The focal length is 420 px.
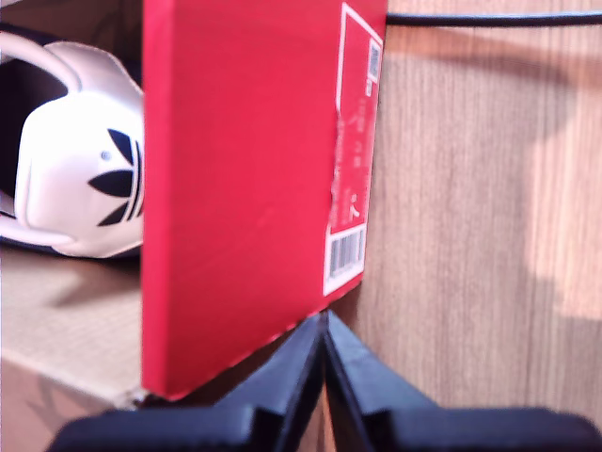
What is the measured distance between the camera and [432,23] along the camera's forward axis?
0.159m

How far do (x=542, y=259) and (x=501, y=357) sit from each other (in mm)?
40

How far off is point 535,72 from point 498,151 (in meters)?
0.028

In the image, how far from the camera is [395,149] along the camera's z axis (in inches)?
6.70

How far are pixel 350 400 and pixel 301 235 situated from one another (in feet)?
0.156

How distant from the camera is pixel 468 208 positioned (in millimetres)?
160

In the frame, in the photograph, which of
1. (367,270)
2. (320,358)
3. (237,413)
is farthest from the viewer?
(367,270)

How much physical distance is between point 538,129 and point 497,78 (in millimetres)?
23

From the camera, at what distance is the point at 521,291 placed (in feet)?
0.508

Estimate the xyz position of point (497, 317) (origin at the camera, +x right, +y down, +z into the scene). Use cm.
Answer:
(6.9, 3.1, 15.9)

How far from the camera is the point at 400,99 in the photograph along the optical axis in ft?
0.550

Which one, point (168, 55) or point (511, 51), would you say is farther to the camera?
point (511, 51)

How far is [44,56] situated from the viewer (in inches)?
5.18

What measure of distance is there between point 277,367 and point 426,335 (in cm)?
9.4

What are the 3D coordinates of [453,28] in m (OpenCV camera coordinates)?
(0.052, -0.076, 0.157)

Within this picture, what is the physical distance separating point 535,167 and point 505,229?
0.024m

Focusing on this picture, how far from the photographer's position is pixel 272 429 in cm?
6.6

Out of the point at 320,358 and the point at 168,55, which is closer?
the point at 168,55

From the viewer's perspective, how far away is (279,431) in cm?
7.1

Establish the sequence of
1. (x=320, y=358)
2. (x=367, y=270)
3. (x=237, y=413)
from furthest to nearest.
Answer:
1. (x=367, y=270)
2. (x=320, y=358)
3. (x=237, y=413)

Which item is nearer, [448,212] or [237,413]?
[237,413]

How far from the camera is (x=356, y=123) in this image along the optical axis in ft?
0.467

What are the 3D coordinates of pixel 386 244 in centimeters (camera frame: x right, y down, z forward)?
(3.1, 0.4, 17.5)
